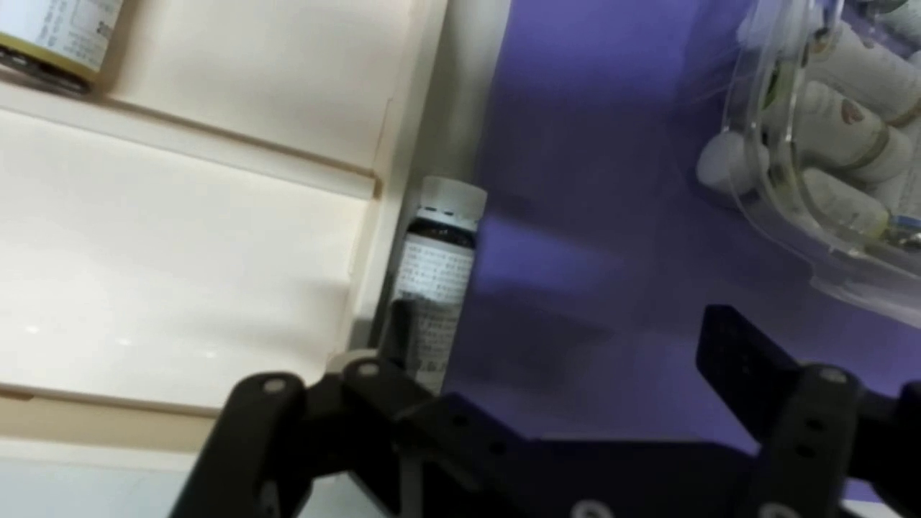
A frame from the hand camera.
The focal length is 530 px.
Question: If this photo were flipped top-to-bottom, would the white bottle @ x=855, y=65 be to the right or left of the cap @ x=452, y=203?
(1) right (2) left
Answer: (1) right

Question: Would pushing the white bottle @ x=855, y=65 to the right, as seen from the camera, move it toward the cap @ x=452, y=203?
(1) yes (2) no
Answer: (2) no

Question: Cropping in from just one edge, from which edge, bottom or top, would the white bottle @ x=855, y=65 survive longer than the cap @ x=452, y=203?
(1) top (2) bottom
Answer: (2) bottom

